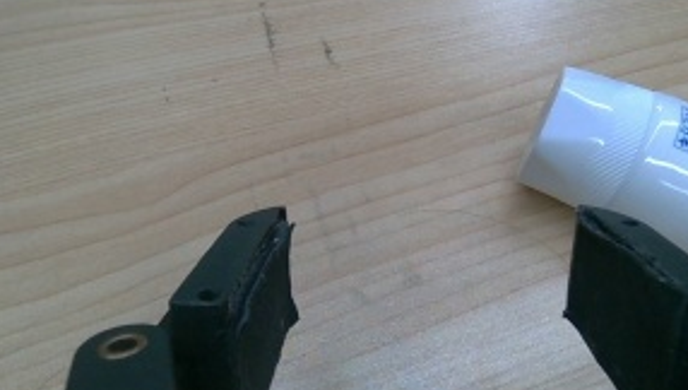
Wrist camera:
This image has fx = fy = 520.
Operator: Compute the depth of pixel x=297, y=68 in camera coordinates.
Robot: Roughly 20.5 centimeters from the viewpoint.
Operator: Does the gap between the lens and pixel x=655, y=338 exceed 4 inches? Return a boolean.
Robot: False
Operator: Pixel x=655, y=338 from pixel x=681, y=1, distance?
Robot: My estimate is 20.3 centimeters.
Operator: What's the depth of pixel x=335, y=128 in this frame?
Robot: Close to 18.8 centimeters.
